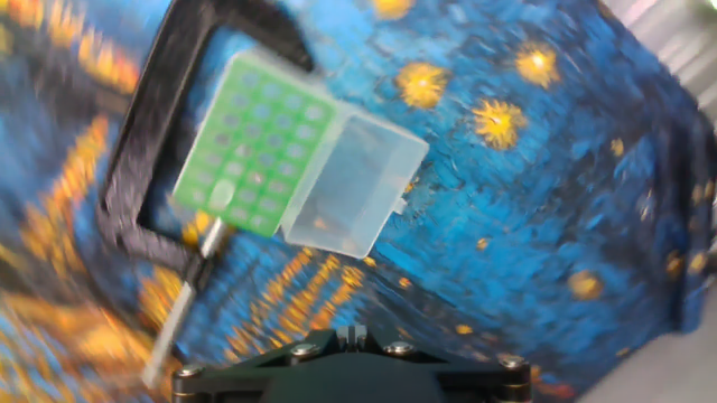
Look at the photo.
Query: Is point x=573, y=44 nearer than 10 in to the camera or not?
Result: no
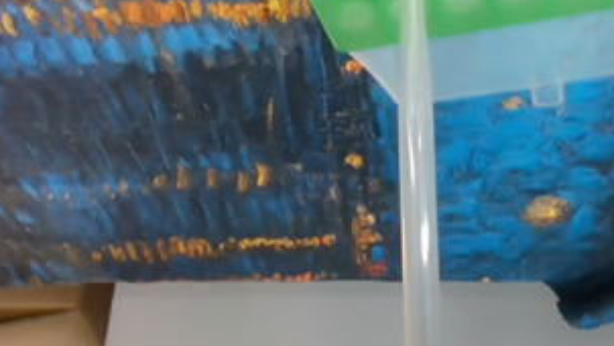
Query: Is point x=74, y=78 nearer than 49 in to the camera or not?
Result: yes
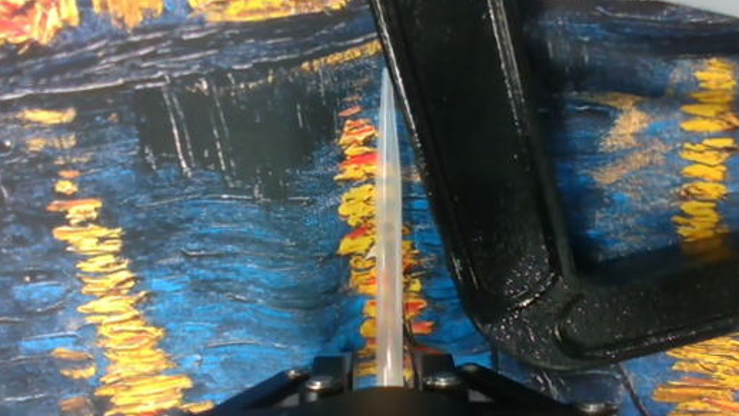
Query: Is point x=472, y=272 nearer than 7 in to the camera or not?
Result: no
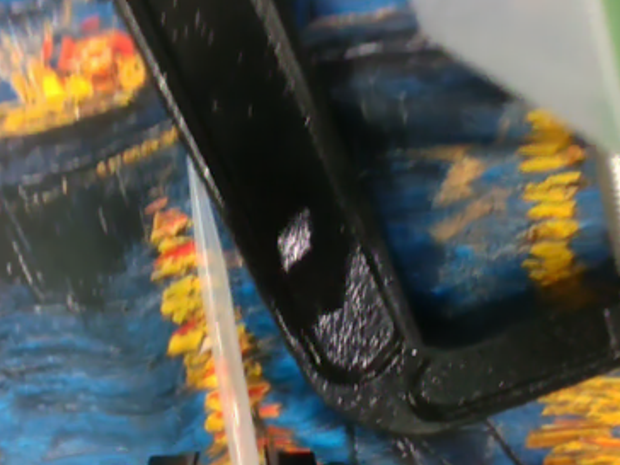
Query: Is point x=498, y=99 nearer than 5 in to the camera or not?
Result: no
